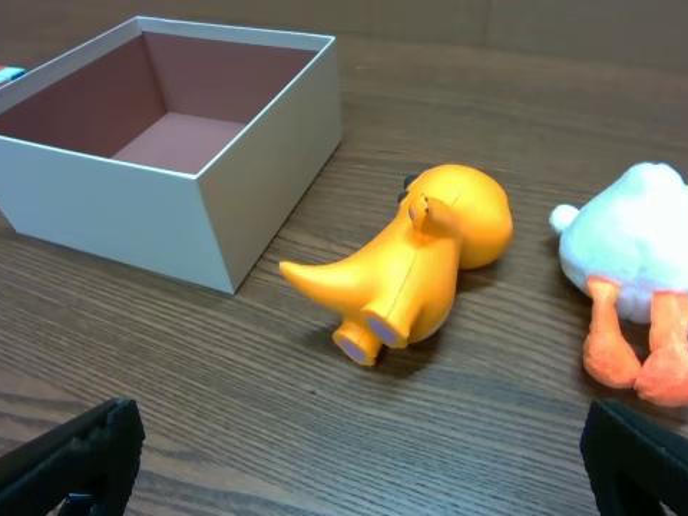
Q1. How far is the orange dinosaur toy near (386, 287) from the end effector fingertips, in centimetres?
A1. 13.8 cm

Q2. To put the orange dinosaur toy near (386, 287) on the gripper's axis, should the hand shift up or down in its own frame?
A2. down

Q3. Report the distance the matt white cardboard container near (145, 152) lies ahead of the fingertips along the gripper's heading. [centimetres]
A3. 34.3 cm

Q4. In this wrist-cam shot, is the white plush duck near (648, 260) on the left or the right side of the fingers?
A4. right

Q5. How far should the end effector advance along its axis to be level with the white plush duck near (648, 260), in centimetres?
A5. 14.6 cm

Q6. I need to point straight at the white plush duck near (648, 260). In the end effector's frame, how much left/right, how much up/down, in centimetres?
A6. 15.1 cm right, then 3.0 cm down

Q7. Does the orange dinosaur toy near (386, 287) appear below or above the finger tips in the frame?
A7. above

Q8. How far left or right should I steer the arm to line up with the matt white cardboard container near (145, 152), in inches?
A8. 7.5 in left

